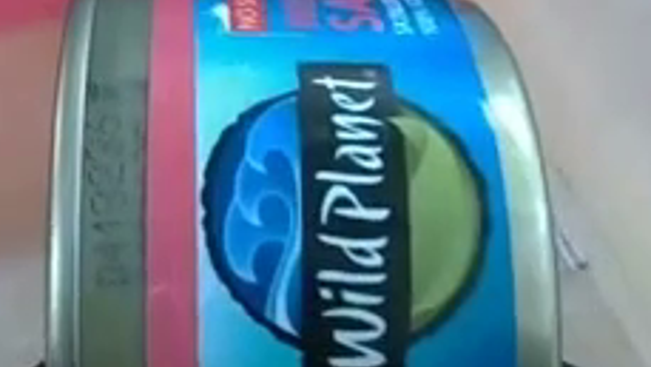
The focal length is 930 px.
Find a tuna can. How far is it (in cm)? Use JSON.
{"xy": [308, 362], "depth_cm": 7.9}
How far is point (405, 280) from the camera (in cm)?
8.0
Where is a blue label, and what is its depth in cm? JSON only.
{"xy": [356, 331], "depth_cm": 7.9}
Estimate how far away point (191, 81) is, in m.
0.085
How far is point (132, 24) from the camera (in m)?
0.090
